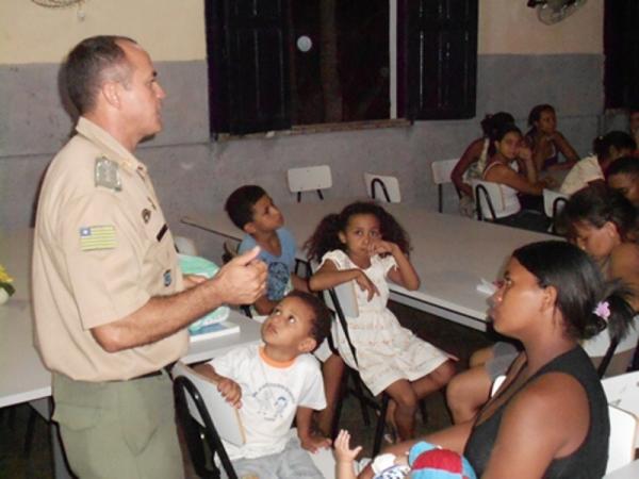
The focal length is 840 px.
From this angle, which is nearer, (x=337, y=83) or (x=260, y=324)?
(x=260, y=324)

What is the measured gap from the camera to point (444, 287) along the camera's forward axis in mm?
3320

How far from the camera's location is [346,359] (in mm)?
3320

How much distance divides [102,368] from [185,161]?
4035 mm

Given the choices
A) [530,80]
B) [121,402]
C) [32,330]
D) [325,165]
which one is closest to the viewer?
[121,402]

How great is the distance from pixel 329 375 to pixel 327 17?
19.1 feet

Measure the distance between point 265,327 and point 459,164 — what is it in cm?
387

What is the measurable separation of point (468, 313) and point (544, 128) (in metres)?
4.11

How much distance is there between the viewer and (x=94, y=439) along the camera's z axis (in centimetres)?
204

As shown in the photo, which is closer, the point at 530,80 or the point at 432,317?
the point at 432,317

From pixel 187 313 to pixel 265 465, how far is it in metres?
0.74

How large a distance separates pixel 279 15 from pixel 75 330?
14.7 feet

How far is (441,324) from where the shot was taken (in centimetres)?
528

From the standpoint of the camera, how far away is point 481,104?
7414 mm

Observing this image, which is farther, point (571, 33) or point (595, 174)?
point (571, 33)

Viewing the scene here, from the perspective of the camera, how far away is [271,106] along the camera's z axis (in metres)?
6.03

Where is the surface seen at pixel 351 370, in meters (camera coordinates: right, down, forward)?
(0.14, 0.55, 3.52)

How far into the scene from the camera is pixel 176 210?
19.4 ft

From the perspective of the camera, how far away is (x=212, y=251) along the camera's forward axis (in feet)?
20.2

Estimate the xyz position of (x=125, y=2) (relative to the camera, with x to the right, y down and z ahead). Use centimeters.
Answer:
(-126, -154, 547)

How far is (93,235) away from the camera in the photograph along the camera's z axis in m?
1.82

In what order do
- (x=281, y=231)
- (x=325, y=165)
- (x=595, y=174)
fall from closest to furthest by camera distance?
(x=281, y=231), (x=595, y=174), (x=325, y=165)

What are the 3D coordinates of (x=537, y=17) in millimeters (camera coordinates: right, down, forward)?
(1945, -1984, 7520)
